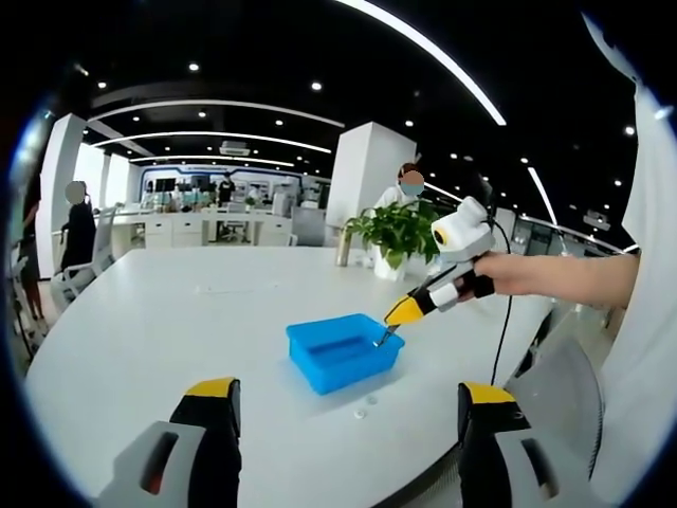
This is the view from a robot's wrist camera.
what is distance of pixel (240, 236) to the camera I'd estimate 447.2 cm.
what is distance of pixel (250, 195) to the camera I'd estimate 484.9 cm.
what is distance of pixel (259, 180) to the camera I'd estimate 486.5 cm.
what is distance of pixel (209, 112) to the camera I'd estimate 259.2 cm.
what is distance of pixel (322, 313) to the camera I'd estimate 53.8 cm.
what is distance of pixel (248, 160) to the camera I'd estimate 467.9 cm.
